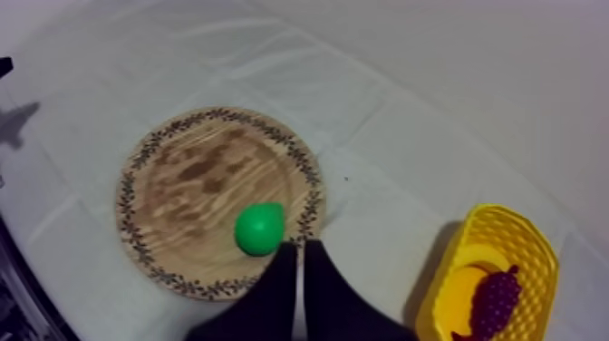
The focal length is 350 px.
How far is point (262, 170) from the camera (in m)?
0.51
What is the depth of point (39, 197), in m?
0.42
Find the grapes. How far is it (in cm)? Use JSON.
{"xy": [494, 300], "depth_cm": 42.2}
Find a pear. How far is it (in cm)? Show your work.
Position in the image: (260, 227)
Opposite edges: (259, 203), (259, 256)
Span in pixels = 256 - 203 = 53 px
Real span ≈ 6.6 cm
Distance = focal length * real span / span in pixels = 350 * 6.6 / 53 = 43.6 cm
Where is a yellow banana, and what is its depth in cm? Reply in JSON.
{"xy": [481, 255], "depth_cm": 45.5}
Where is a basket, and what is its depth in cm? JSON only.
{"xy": [434, 304], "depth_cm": 35.7}
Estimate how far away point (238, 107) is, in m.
0.56
